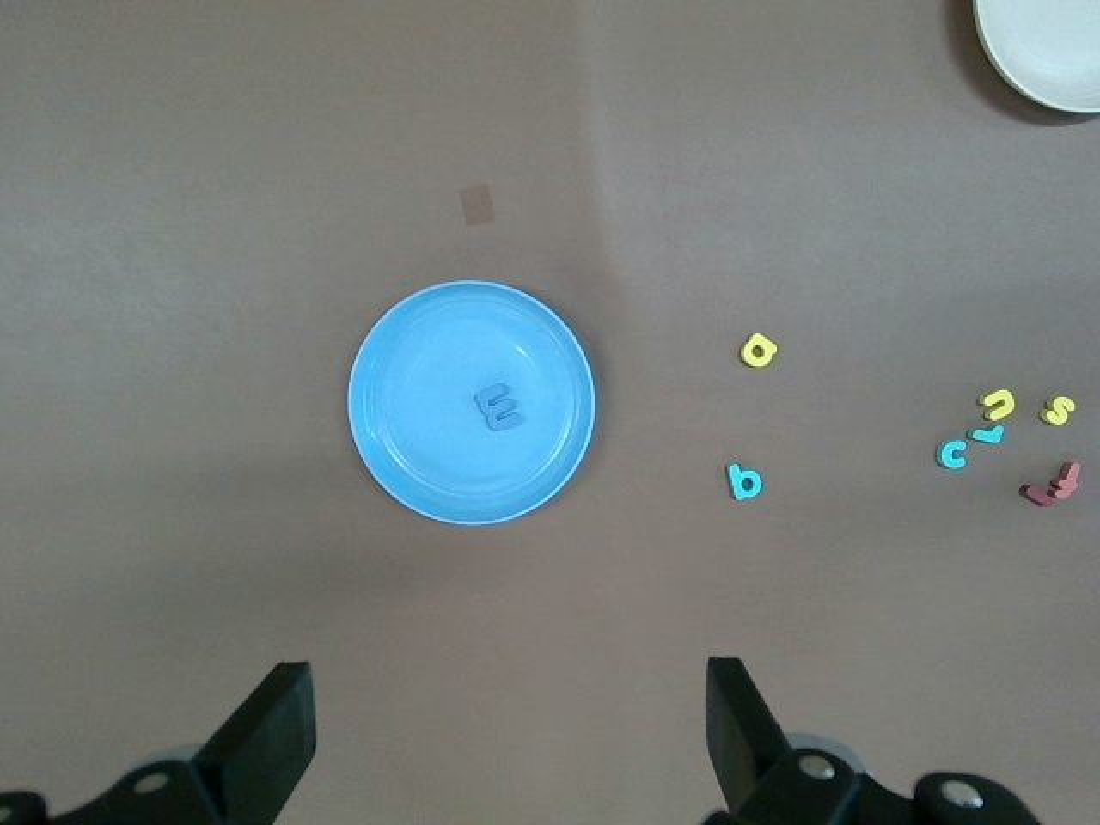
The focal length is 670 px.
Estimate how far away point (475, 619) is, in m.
0.586
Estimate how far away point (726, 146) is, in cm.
53.6
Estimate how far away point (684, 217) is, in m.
0.543
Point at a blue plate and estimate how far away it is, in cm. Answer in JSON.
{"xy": [471, 394], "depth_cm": 55.3}
